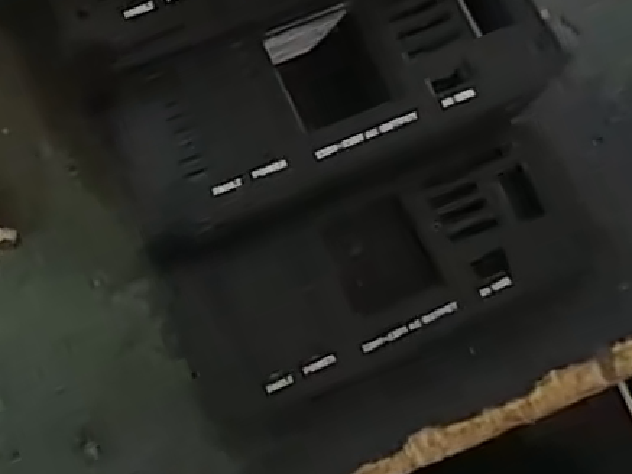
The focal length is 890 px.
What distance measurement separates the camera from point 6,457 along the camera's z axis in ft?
0.949

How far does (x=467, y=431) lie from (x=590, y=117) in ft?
0.415

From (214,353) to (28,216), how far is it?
0.277 feet

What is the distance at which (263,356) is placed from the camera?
0.985ft

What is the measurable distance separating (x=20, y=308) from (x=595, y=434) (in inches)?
13.06

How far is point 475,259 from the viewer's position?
0.318 meters

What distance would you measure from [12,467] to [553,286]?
19.7 cm

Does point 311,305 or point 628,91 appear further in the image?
point 628,91

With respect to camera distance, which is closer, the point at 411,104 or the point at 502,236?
the point at 411,104

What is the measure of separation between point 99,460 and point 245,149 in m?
0.117

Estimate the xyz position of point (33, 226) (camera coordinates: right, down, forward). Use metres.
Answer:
(-0.102, -0.004, 0.311)

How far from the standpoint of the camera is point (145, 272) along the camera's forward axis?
30.7 cm

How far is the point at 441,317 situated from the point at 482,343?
1.8 centimetres

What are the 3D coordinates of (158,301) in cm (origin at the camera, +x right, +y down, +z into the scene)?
(-5.5, 2.2, 30.5)

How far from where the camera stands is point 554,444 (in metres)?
0.497

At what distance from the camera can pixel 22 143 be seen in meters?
0.316

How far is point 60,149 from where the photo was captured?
0.318 m

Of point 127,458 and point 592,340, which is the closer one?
point 127,458

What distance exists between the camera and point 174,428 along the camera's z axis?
30.0cm

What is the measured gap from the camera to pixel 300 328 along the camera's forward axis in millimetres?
301

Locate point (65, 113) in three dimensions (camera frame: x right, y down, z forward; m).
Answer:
(-0.093, -0.046, 0.321)
